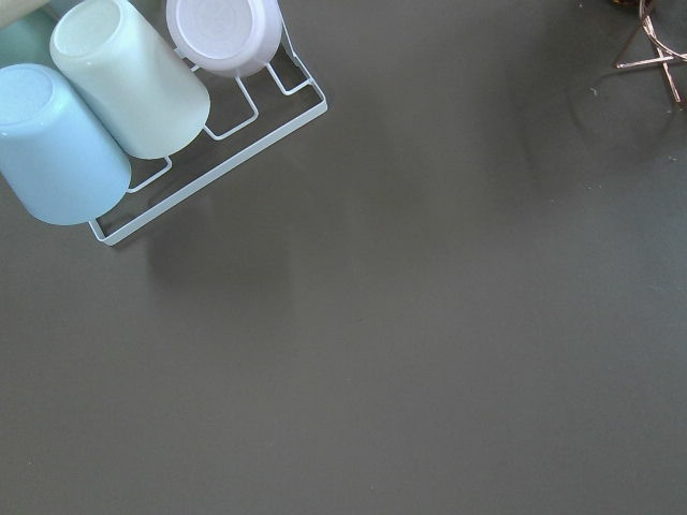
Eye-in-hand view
measured depth of the point at (556, 422) = 36.0 centimeters
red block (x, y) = no red block in view
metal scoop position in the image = no metal scoop in this image
cup rack position in the image = (215, 172)
